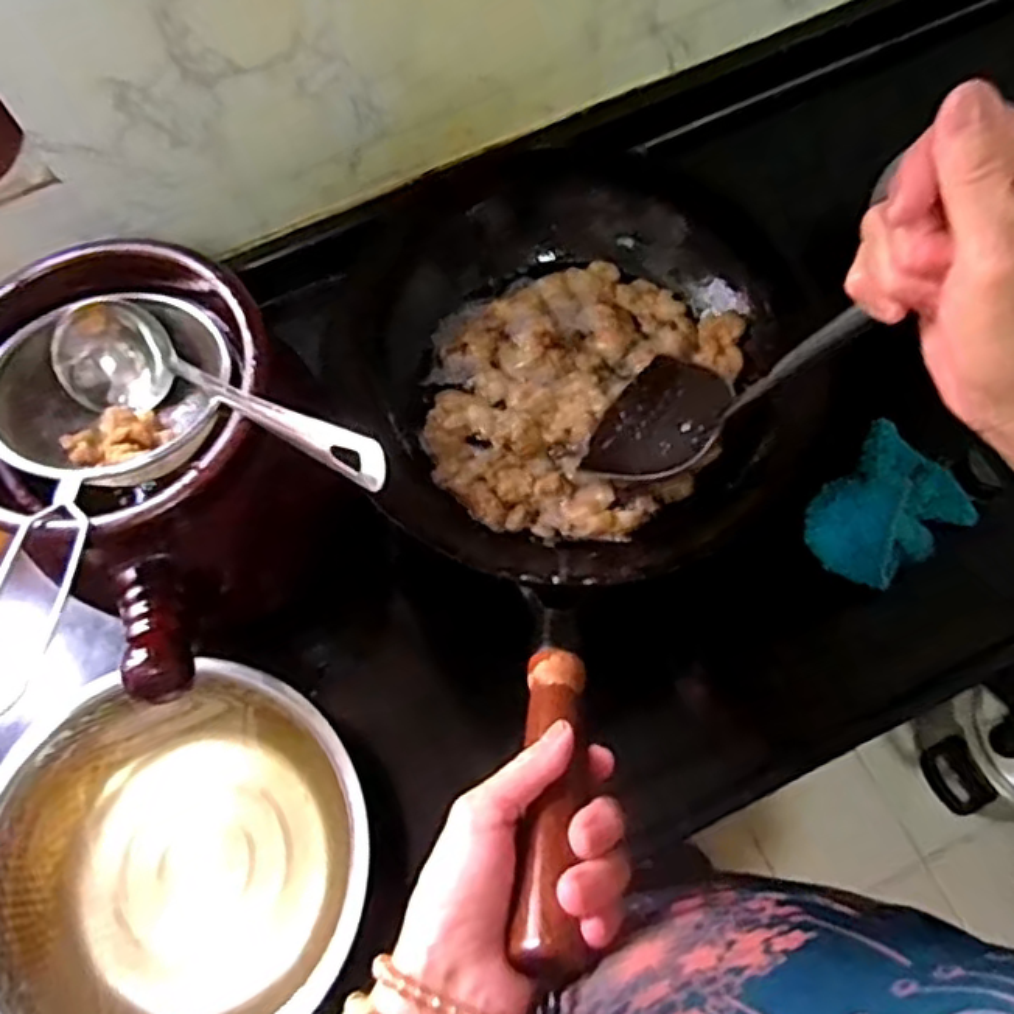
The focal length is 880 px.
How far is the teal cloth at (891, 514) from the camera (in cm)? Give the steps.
Endpoints: (936, 461), (839, 576)
Real size ≈ 10.6 cm
Apparent size = √((936 − 839)² + (576 − 461)²) = 150 px
Distance = focal length × real size / apparent size = 880 × 10.6 / 150 = 62.2 cm
